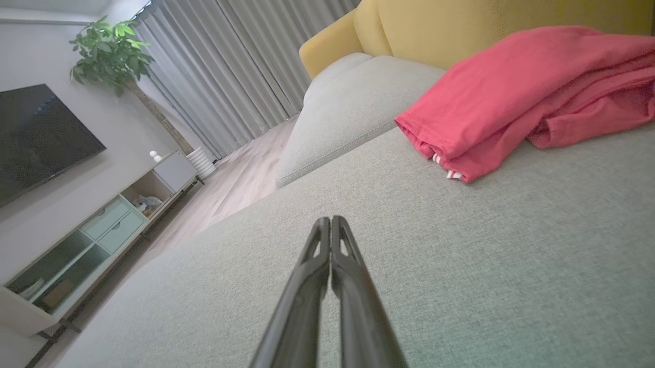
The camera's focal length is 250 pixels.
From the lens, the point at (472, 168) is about 8 in away.
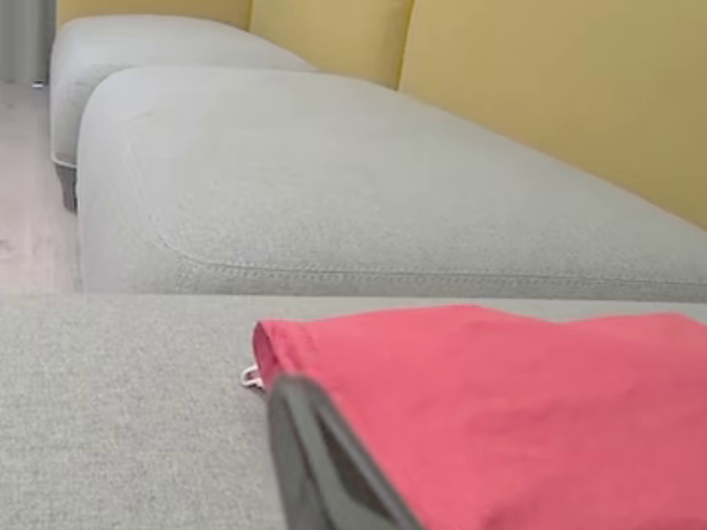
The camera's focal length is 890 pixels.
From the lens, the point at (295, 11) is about 94 in away.
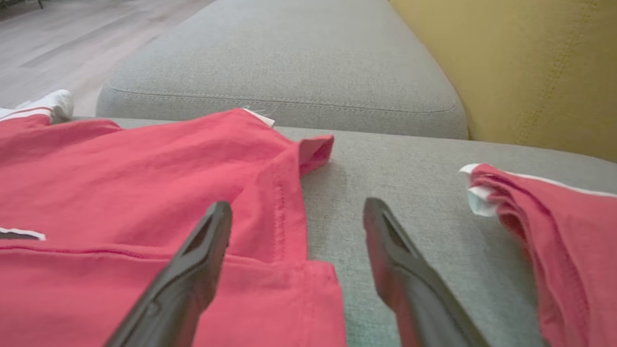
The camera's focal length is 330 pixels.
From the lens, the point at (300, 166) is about 9 in away.
